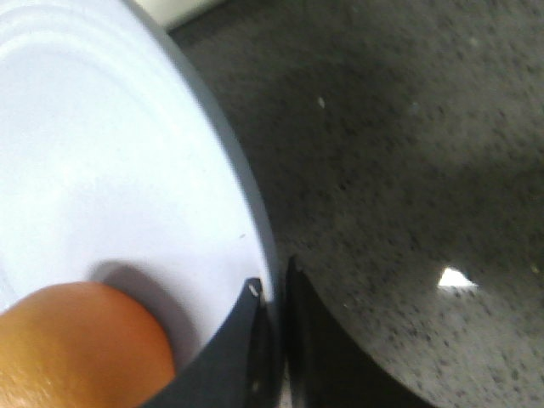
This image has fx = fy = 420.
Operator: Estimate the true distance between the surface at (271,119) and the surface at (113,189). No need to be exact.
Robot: 9 cm.
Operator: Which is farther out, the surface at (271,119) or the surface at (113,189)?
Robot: The surface at (271,119).
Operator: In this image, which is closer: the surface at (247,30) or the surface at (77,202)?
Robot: The surface at (77,202).
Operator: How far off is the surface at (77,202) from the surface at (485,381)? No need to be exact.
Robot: 17 cm.
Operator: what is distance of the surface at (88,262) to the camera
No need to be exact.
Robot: 17 cm.
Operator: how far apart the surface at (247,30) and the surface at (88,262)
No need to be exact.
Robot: 14 cm.
